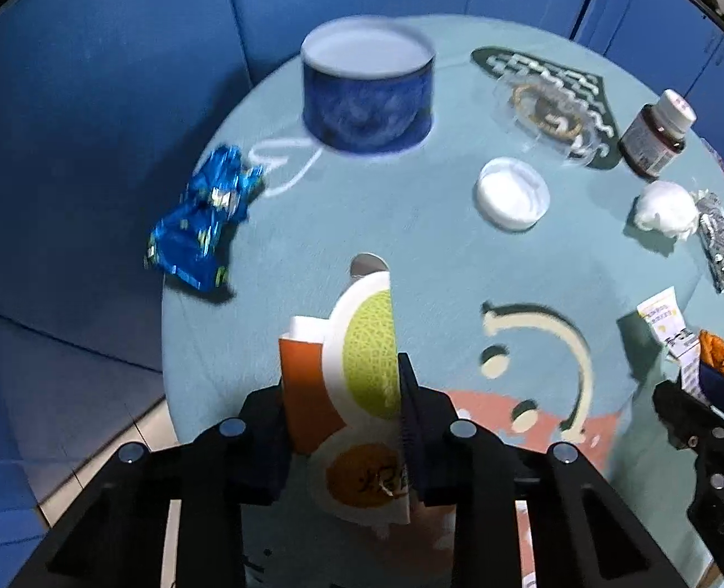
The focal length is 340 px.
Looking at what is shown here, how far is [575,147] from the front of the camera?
189mm

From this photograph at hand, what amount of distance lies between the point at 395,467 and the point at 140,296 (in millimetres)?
420

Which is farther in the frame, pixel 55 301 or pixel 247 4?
pixel 55 301

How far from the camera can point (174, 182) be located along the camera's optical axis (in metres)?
0.299

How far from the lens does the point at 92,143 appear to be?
0.194 meters

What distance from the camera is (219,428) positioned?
0.075 m

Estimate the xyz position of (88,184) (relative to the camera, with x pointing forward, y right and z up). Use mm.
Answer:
(216, -240, 95)

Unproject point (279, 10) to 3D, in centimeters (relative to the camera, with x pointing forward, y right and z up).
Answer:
(22.5, -7.3, 25.9)

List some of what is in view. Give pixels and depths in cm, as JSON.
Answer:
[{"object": "tin", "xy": [366, 94], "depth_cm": 14.3}, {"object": "fruit carton", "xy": [350, 372], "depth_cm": 8.6}, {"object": "worktop", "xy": [461, 239], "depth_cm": 16.2}]

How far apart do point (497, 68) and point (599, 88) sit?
0.405 ft

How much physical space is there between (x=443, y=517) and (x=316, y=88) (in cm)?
20.9

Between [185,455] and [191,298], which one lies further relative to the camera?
[191,298]

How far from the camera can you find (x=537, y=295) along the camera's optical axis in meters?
0.153

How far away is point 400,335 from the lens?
0.146m

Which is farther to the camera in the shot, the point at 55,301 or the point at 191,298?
the point at 55,301

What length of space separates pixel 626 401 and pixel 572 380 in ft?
0.135

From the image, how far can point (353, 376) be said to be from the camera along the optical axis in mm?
86

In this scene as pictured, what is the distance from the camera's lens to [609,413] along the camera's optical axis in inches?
5.18
